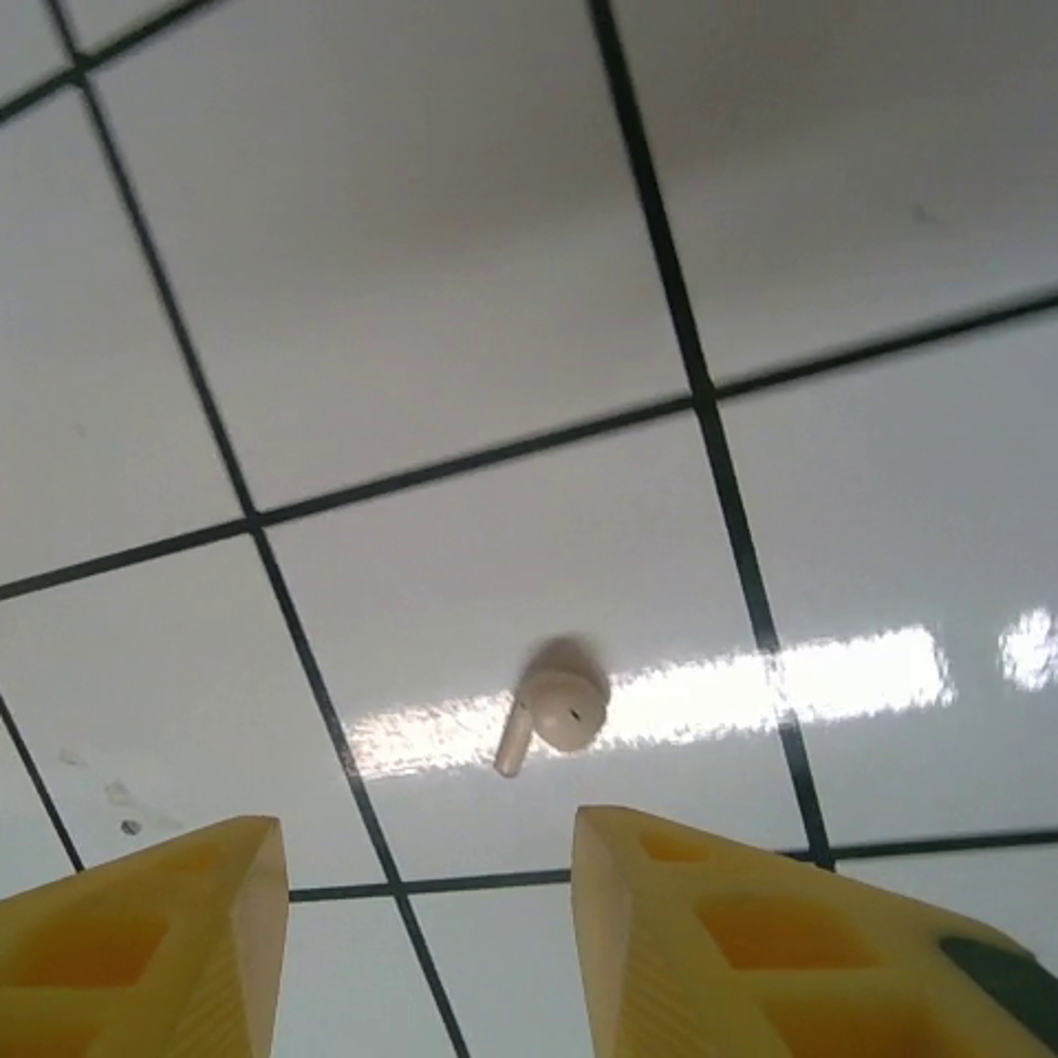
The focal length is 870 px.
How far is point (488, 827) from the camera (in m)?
0.206
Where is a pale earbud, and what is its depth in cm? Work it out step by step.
Pixel: (563, 693)
Opposite edges: (514, 701), (601, 727)
Apparent span = sqrt((601 - 514)**2 + (727 - 701)**2) = 91 px
Physical span ~ 1.9 cm
Distance = focal length * physical span / apparent span = 870 * 1.9 / 91 = 18.2 cm
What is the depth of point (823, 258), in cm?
14.7
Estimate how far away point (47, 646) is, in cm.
23.0
